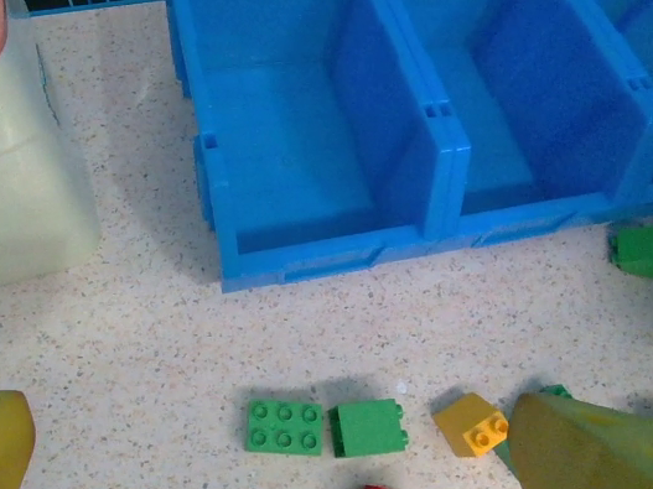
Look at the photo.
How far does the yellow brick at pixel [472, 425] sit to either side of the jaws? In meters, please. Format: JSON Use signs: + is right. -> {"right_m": 0.133}
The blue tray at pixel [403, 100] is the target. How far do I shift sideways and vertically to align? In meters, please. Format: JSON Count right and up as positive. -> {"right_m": 0.091, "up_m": 0.009}
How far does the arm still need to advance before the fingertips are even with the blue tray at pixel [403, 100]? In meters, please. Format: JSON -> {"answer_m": 0.273}
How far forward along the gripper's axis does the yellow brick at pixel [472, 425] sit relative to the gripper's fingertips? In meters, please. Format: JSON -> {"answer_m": 0.157}
